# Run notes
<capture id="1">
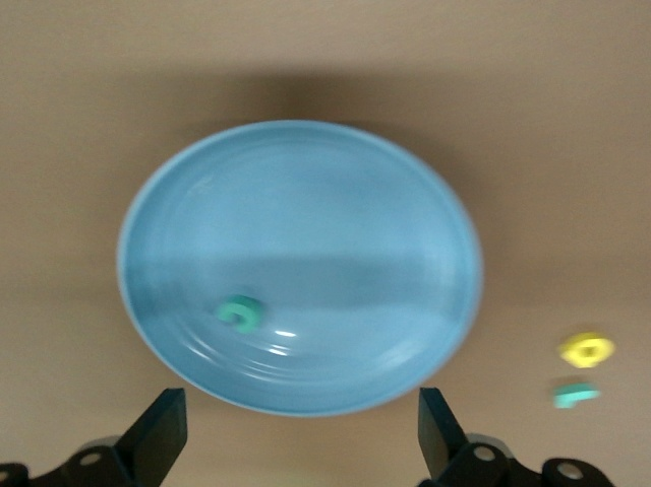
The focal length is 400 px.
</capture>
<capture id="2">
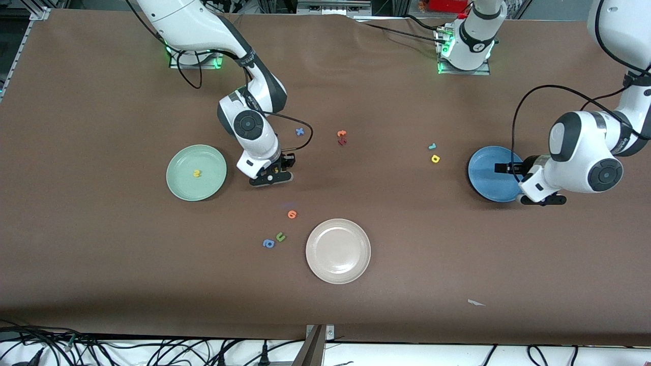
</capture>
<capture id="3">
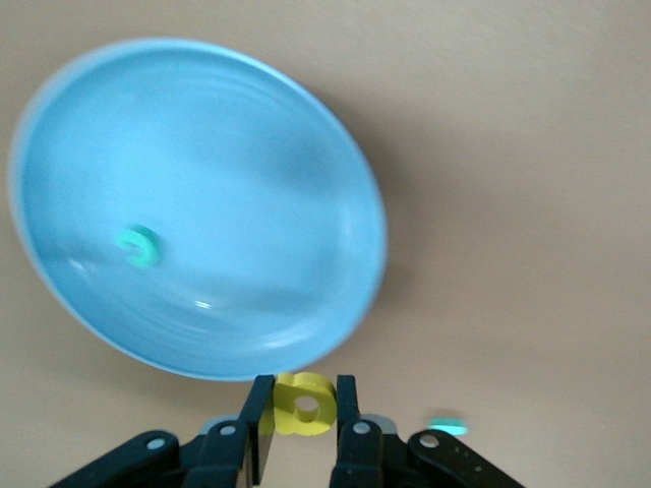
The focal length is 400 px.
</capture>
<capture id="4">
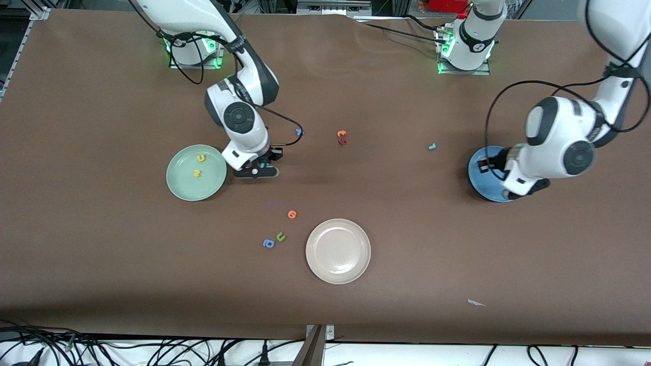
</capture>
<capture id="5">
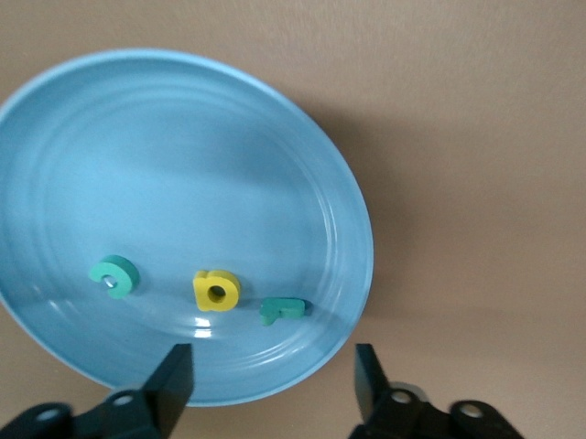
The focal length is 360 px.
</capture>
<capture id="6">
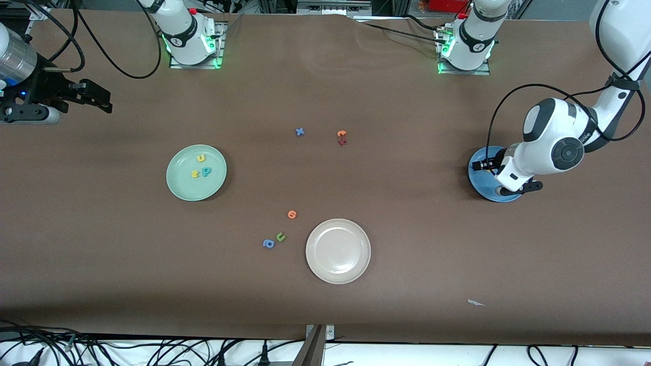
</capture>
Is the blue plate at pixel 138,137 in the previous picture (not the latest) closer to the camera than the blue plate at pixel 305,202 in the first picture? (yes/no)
yes

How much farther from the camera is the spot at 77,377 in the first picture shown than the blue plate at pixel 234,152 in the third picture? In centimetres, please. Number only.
8.1

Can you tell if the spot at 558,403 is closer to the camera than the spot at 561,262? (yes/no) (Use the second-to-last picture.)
no

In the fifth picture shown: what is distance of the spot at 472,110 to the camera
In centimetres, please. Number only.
16.9

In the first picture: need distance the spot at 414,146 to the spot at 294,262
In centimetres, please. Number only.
9.5

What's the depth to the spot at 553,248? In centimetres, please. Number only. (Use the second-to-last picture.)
19.8

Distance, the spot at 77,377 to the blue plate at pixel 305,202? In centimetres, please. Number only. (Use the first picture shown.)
22.6

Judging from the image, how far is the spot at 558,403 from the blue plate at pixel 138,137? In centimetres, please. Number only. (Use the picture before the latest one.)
32.0

